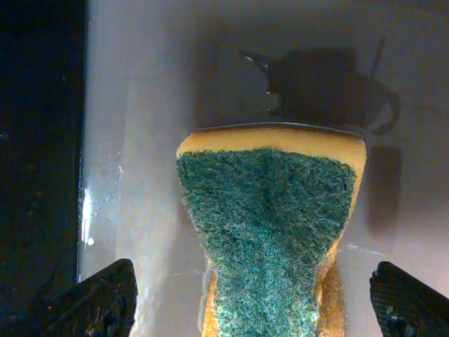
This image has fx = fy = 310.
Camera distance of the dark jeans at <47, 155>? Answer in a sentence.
I can't see the dark jeans here.
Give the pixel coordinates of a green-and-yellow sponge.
<266, 234>
